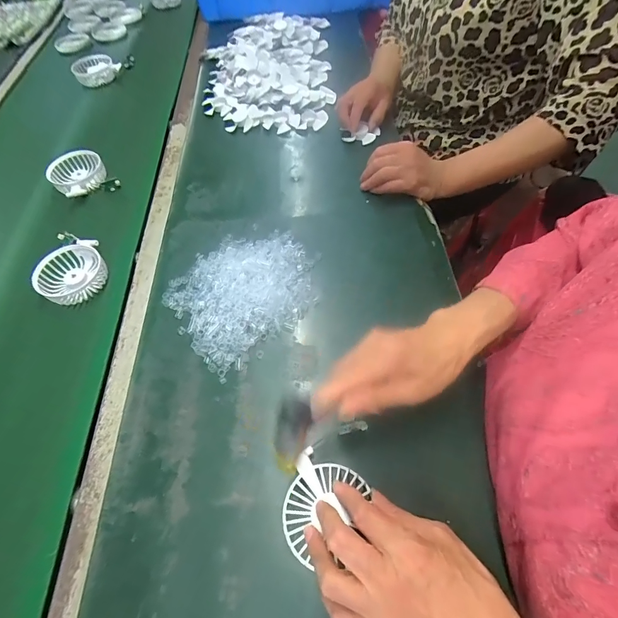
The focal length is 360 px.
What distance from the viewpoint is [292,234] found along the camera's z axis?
0.522 meters

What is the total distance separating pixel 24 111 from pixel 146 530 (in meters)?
0.819

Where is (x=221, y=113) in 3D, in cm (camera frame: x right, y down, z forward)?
(-17.5, -38.9, 70.5)

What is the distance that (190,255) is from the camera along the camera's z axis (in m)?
0.510

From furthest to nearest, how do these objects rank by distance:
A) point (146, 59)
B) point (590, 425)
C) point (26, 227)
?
point (146, 59)
point (26, 227)
point (590, 425)

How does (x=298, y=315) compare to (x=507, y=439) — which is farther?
(x=298, y=315)

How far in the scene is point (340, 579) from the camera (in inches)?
9.85

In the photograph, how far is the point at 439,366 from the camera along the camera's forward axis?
0.287 meters

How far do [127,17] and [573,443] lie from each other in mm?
1320

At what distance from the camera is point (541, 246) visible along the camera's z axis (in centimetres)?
35.6

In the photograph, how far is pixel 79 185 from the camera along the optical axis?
58.4 centimetres

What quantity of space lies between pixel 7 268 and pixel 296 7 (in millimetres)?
955

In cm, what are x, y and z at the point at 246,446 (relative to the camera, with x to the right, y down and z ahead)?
(-6.5, 14.3, 36.9)

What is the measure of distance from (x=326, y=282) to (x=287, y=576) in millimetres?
324

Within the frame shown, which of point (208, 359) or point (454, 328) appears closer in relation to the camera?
point (454, 328)

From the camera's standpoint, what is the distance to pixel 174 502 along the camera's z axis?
348 millimetres

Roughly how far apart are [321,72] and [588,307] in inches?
29.13

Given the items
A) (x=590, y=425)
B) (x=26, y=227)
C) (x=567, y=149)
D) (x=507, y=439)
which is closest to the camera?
(x=590, y=425)

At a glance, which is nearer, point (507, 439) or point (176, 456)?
point (507, 439)

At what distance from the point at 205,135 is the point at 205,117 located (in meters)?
0.065

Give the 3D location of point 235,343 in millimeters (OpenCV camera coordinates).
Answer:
(-88, 41, 427)

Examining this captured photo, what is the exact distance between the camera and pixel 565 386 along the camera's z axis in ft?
0.838

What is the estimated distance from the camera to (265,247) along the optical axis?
50.0 centimetres
